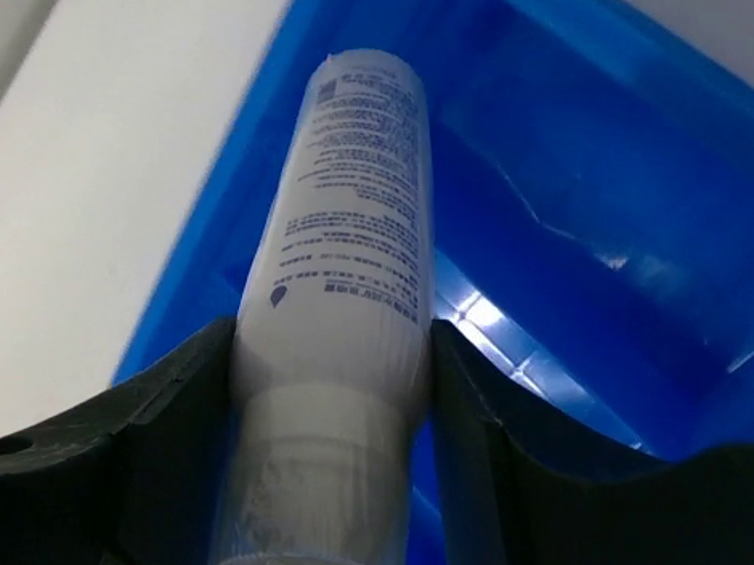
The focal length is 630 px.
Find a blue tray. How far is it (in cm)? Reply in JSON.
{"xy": [664, 273], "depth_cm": 23.4}
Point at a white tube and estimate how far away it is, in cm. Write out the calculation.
Position in the image: (344, 273)
Opposite edges: (235, 327), (428, 351)
Span in the image = sqrt((428 - 235)^2 + (351 - 327)^2) = 194 px
True span: about 4.0 cm
Depth = focal length * true span / span in the image = 630 * 4.0 / 194 = 13.0 cm
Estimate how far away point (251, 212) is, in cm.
27.5
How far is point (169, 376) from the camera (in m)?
0.104
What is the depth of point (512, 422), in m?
0.085
